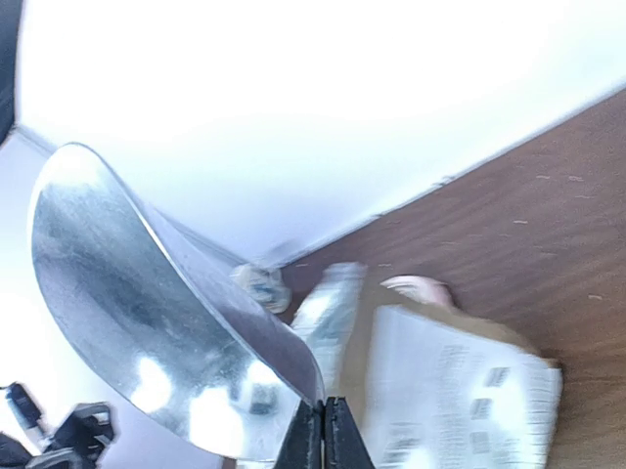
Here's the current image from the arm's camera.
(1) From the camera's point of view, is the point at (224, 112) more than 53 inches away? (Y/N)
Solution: N
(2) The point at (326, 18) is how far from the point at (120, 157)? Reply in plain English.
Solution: Straight line: 25.4 inches.
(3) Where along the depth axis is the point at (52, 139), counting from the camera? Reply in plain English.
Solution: The depth is 29.1 inches.
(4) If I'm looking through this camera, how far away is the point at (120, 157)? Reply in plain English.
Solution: It's roughly 30.3 inches from the lens.
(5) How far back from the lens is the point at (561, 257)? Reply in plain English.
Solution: I'd estimate 14.2 inches.
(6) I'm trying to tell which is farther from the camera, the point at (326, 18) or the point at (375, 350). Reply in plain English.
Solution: Looks like the point at (326, 18).
